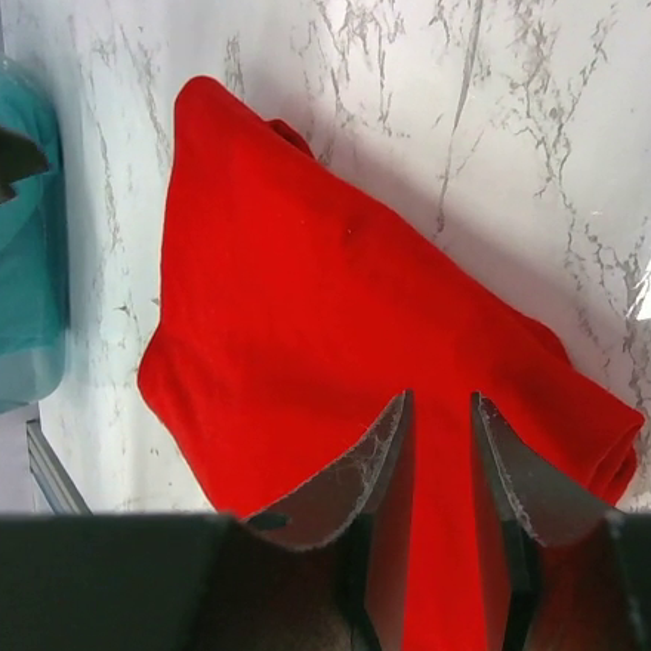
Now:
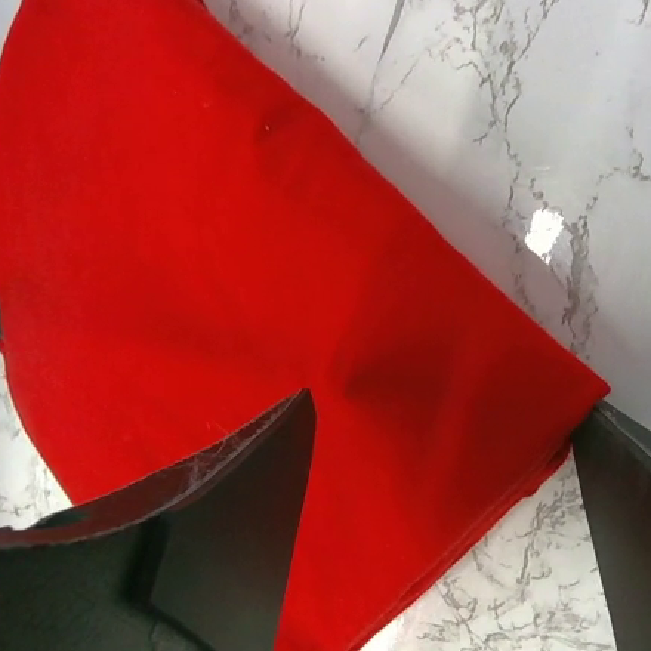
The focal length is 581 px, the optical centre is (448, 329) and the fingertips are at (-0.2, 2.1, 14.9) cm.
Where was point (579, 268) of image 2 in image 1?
[633, 301]
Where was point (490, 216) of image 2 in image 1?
[553, 260]
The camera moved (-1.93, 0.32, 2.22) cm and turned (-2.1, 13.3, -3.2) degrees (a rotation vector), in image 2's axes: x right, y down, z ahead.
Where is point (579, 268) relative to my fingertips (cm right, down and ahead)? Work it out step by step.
Match in image 1: (633, 301)
Lens distortion: small
With the camera's turn undone = (633, 301) rotated by (2.1, -13.3, 3.2) degrees = (494, 288)
Shift in x = 494 - 579 = -85 px
Pixels from centre = 494 - 448 = 46 px
Depth = (focal length · move right - pixels from centre · move ahead) / shift = (581 · (-1.93) - 46 · 2.22) / (-85) = (-1121.33 - 102.12) / (-85) = -1223.45 / (-85) = 14.4 cm
Right of the camera = (x - centre x) · depth / focal length = (579 - 448) · 14.4 / 581 = 3.2 cm
Down from the camera = (y - centre y) · depth / focal length = (268 - 329) · 14.4 / 581 = -1.5 cm
Offset = (right, down, depth) - fingertips = (3.2, -1.5, 14.4) - (-0.2, 2.1, 14.9) = (3.4, -3.6, -0.5) cm
Between the fingers? no
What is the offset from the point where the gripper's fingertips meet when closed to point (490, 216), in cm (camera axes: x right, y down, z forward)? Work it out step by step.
Match in image 1: (553, 260)
Lens distortion: small
With the camera's turn undone = (553, 260) rotated by (2.1, -13.3, 3.2) degrees = (421, 242)
Shift in x = 421 - 490 = -69 px
Pixels from centre = 421 - 448 = -27 px
Depth = (focal length · move right - pixels from centre · move ahead) / shift = (581 · (-1.93) - (-27) · 2.22) / (-69) = (-1121.33 - (-59.94)) / (-69) = -1061.39 / (-69) = 15.4 cm
Right of the camera = (x - centre x) · depth / focal length = (490 - 448) · 15.4 / 581 = 1.1 cm
Down from the camera = (y - centre y) · depth / focal length = (216 - 329) · 15.4 / 581 = -3.0 cm
Offset = (right, down, depth) - fingertips = (1.1, -3.0, 15.4) - (-0.2, 2.1, 14.9) = (1.3, -5.1, 0.5) cm
Between the fingers? no
